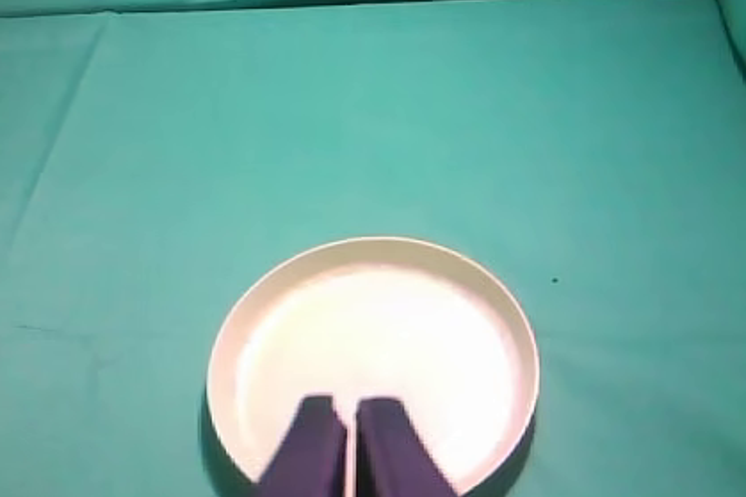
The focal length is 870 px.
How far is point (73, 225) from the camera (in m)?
0.633
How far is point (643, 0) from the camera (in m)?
0.731
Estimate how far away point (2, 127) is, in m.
0.724
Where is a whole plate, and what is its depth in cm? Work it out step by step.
Position in the image: (437, 326)
Edge pixels: (207, 378), (538, 378)
Apparent size = 538 − 207 = 331 px
Actual size ≈ 18.5 cm
Distance = focal length × actual size / apparent size = 870 × 18.5 / 331 = 48.6 cm
